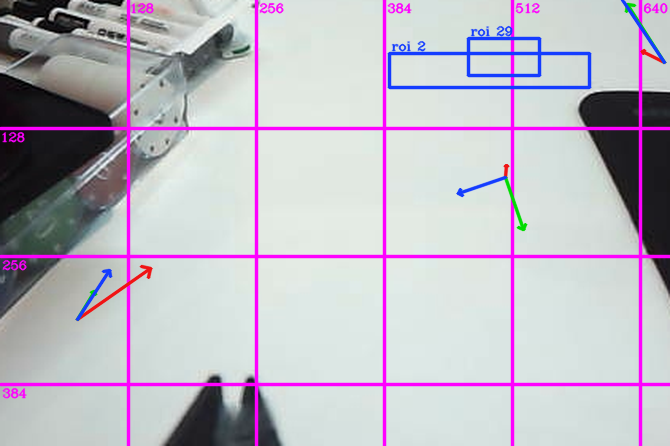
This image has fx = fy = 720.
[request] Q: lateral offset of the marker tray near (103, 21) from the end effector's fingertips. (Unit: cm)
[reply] Left by 11.0 cm
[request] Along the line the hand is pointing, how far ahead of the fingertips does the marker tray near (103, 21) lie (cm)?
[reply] 33.6 cm
